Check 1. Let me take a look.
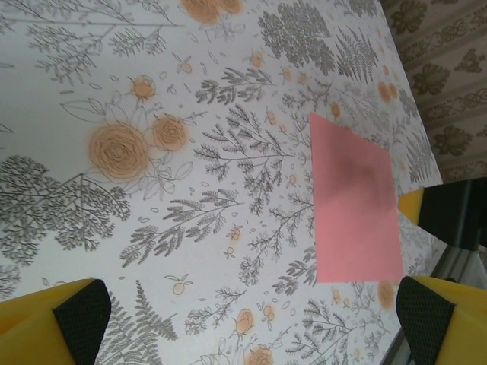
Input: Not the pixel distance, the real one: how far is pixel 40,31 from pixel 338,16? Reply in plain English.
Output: It comes to 42.3 cm.
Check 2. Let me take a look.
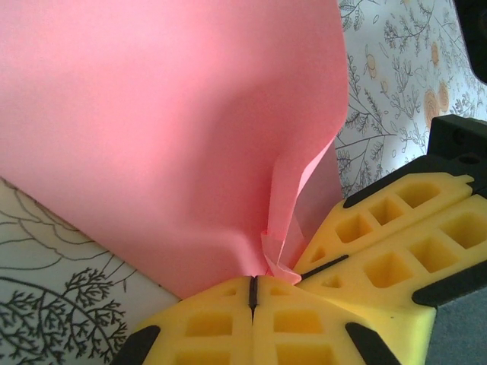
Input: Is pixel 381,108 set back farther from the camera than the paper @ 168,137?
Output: Yes
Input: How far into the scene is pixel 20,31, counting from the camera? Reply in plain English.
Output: It's about 6.1 cm away.
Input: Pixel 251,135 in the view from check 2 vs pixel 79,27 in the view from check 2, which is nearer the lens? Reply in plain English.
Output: Pixel 79,27 in the view from check 2.
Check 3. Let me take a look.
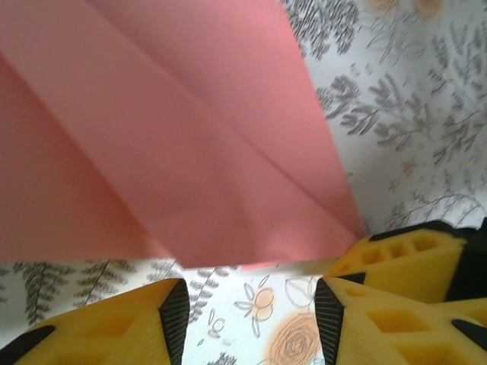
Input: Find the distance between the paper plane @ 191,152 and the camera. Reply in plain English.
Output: I'd estimate 10.2 cm.
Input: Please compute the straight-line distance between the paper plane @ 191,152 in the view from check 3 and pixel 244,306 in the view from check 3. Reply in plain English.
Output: roughly 7.7 cm
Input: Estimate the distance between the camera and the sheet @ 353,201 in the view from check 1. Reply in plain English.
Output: It's 37.7 cm away.
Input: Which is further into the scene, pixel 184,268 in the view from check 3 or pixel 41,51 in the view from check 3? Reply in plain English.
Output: It would be pixel 184,268 in the view from check 3.
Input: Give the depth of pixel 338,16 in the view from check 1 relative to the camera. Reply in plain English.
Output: It's about 46.1 cm away.
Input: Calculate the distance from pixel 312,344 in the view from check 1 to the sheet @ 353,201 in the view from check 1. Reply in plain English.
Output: Approximately 17.8 cm.
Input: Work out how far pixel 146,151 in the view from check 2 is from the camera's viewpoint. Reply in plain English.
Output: 7.7 cm, roughly.
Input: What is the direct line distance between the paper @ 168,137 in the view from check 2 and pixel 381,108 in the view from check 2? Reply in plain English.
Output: I get 14.5 cm.
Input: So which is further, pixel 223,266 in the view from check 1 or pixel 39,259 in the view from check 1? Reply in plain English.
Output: Pixel 223,266 in the view from check 1 is the farther one.
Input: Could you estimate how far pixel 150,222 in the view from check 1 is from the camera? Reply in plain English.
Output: I'd estimate 20.7 cm.
